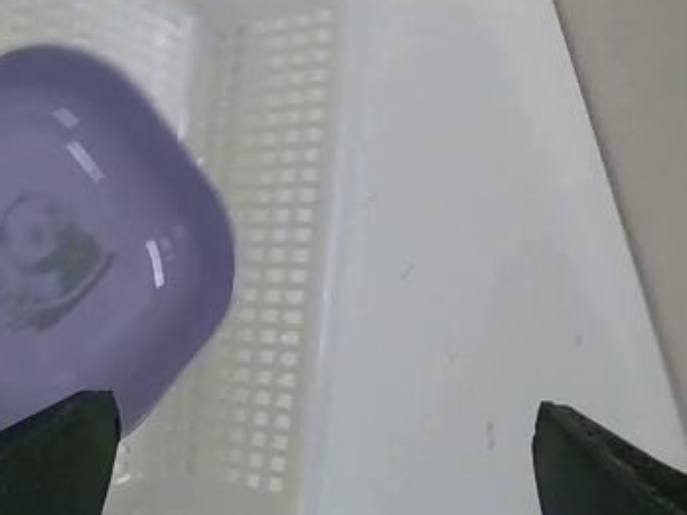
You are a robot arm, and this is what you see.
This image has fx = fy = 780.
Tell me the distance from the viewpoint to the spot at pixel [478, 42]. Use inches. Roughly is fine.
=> About 25 inches.
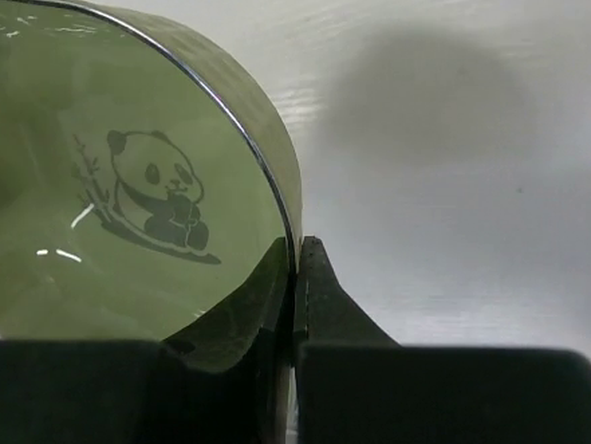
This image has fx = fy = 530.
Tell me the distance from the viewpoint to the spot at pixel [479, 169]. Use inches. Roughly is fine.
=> About 10 inches.
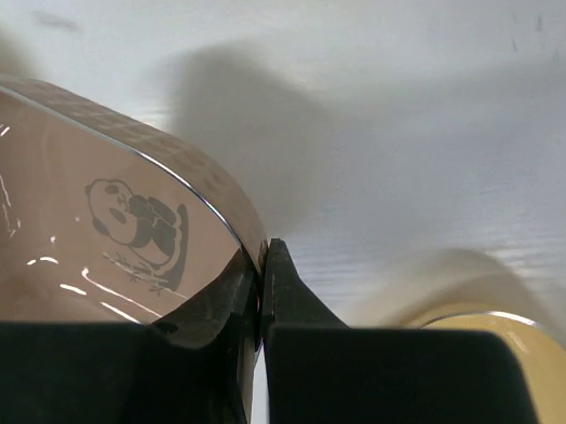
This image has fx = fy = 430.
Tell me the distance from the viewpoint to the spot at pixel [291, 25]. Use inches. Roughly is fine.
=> About 8 inches.
